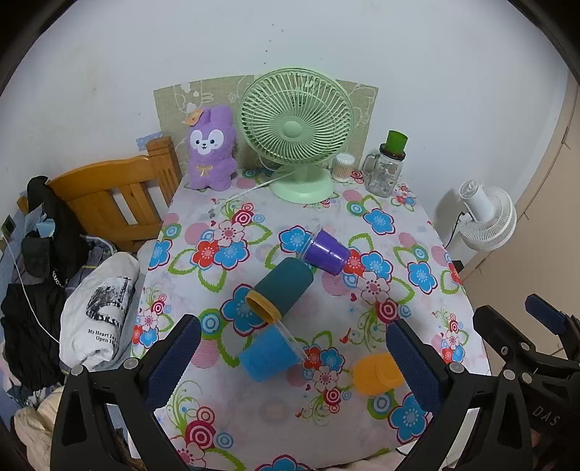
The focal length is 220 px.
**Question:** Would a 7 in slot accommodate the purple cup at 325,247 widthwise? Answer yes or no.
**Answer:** yes

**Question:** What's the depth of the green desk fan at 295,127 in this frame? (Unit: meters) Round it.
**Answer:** about 0.34 m

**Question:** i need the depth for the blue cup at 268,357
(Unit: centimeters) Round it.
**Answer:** about 27 cm

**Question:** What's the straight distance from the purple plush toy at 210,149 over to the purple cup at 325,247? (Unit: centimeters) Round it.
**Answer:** about 37 cm

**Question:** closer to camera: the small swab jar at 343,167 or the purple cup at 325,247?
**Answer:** the purple cup

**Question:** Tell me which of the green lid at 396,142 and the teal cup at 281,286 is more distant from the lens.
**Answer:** the green lid

